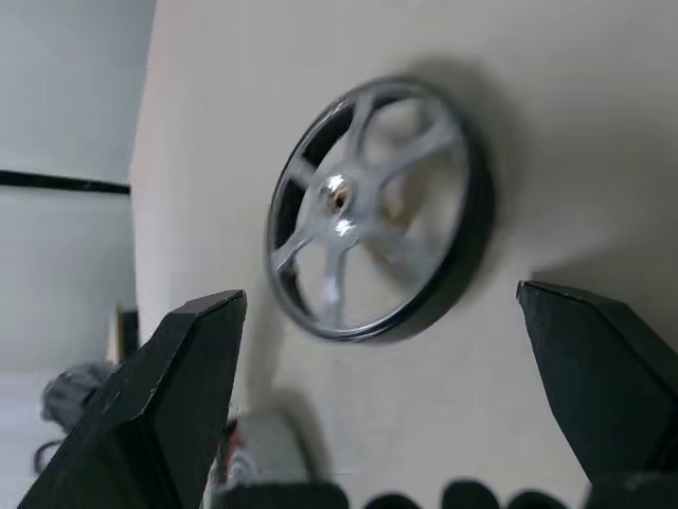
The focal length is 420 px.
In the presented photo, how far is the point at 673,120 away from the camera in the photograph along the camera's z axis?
92 mm

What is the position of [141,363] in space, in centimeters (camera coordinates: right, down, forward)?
(-3.0, 1.7, 6.5)

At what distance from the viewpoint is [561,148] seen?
0.105 m

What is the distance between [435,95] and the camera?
11.9cm

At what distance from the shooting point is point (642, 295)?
9.4cm

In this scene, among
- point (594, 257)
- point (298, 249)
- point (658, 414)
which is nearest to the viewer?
point (658, 414)

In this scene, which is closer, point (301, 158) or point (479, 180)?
point (479, 180)

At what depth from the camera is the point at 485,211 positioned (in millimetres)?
113

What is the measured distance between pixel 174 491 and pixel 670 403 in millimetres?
75

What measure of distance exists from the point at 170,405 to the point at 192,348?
1.1 cm

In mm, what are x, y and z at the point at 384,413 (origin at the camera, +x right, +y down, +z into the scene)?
(20, 61, 161)

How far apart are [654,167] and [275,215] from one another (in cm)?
11.0

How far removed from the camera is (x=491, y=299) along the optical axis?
119mm

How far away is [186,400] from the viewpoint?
0.066 metres

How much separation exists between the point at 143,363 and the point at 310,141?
10.4cm

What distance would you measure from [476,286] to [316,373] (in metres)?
0.109

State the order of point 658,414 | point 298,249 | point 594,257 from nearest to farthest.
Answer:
point 658,414 < point 594,257 < point 298,249

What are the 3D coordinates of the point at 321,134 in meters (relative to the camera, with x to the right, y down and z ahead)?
(-0.004, -0.043, 0.147)

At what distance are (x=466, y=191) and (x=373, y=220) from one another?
26 millimetres

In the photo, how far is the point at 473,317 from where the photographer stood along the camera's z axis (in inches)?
4.87

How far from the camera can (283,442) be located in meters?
0.198

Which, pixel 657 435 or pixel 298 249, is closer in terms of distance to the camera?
pixel 657 435

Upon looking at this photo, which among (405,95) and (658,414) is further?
(405,95)
